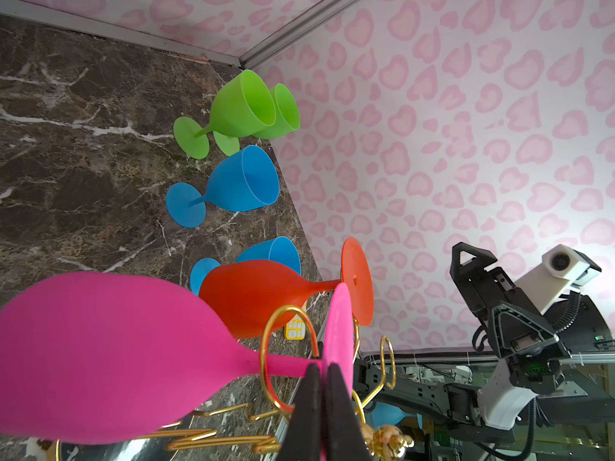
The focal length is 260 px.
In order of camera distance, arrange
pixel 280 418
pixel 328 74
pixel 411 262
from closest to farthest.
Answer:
1. pixel 280 418
2. pixel 328 74
3. pixel 411 262

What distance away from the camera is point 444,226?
28.71 inches

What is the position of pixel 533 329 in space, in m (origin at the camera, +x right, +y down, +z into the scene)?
(0.265, 0.108, 0.288)

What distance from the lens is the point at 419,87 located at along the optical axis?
62.4cm

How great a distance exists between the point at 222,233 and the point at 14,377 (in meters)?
0.412

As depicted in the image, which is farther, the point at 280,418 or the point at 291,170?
the point at 291,170

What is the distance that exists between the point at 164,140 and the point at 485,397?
738 mm

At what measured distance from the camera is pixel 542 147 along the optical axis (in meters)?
0.582

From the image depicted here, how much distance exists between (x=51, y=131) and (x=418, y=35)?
0.695 metres

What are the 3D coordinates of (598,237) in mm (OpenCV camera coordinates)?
(726, 16, 605)

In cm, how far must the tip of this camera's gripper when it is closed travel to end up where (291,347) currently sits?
58.0

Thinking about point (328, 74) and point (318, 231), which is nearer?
point (328, 74)

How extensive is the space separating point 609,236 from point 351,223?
644 millimetres

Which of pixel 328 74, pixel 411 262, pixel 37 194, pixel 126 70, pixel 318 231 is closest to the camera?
pixel 37 194

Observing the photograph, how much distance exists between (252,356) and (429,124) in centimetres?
69.8

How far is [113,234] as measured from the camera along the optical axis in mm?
355

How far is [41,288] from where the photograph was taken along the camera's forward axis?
0.420ft

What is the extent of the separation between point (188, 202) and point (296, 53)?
49.9cm

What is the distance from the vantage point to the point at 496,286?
0.363m

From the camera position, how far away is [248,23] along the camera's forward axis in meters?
0.579

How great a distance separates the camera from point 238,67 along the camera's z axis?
0.710 m

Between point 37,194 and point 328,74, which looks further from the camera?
point 328,74

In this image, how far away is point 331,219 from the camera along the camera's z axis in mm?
850

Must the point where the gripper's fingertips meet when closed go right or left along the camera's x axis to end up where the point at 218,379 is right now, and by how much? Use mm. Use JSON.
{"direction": "left", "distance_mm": 46}

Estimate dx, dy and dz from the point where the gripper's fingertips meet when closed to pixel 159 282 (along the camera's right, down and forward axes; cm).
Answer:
(-8.2, -2.5, 4.7)

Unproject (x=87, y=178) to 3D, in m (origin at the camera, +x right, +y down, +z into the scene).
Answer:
(-0.279, -0.062, 0.343)

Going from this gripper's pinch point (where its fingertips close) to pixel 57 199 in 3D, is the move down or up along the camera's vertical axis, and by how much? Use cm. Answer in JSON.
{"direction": "up", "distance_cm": 8.4}
